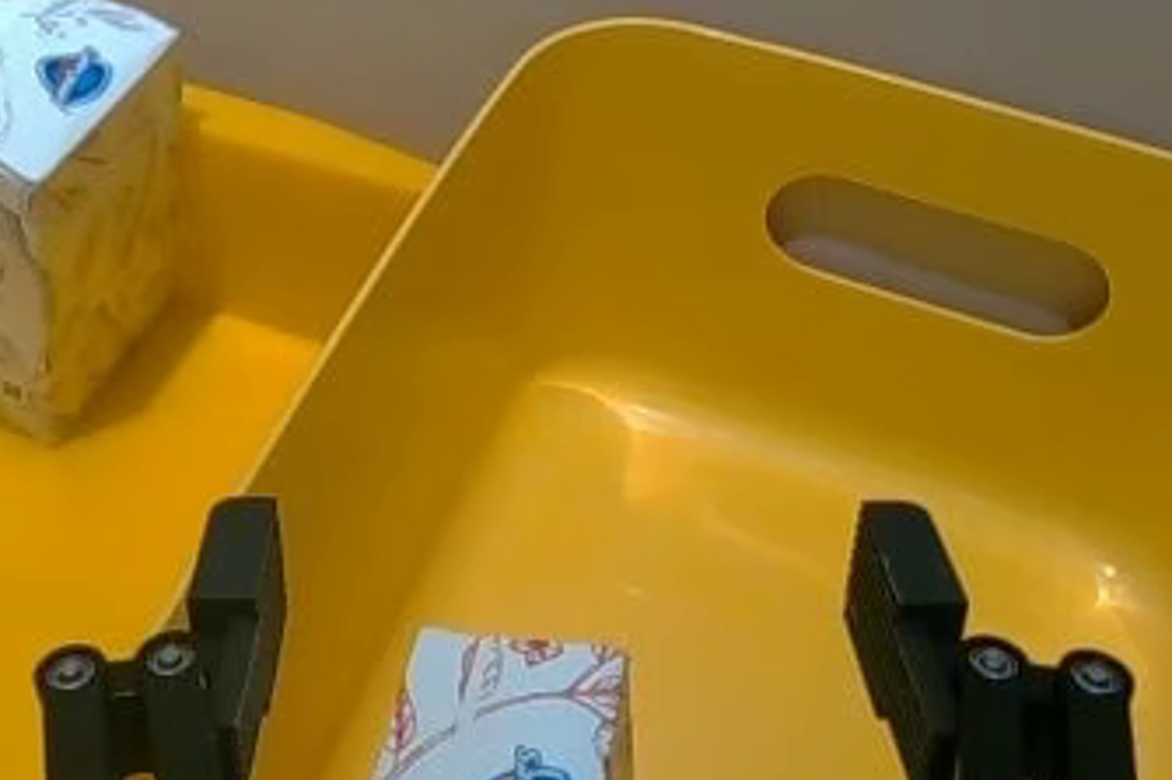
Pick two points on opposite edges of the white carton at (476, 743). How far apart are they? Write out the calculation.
Real size ~ 3.7 cm
Edges: (385, 741), (627, 748)
Size in pixels = sqrt((627 - 385)**2 + (748 - 741)**2) = 242 px
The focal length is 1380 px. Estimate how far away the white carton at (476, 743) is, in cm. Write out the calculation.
Depth = focal length * real size / size in pixels = 1380 * 3.7 / 242 = 21.1 cm
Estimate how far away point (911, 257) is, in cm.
33.6
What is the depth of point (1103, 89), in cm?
29.0
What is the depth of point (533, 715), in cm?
21.0
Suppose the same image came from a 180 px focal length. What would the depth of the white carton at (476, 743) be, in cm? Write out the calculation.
Depth = focal length * real size / size in pixels = 180 * 3.7 / 242 = 2.8 cm
